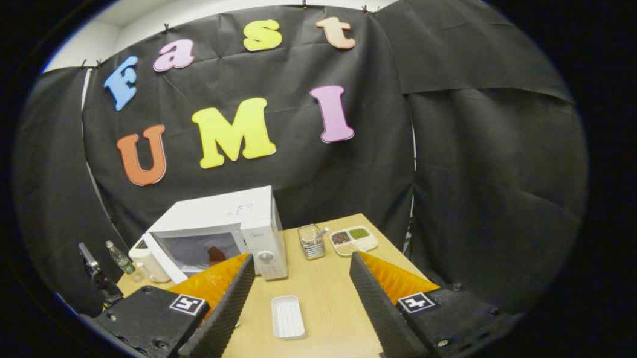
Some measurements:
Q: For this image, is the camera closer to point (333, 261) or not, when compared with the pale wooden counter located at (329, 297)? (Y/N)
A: N.
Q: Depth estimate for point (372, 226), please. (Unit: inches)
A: 30.2 in.
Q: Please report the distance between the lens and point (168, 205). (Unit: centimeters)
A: 75.3 cm.
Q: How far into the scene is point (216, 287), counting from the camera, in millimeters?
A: 84 mm.
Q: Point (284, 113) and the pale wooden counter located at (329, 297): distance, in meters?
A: 0.833 m.
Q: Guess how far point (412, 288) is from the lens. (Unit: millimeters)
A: 85 mm.
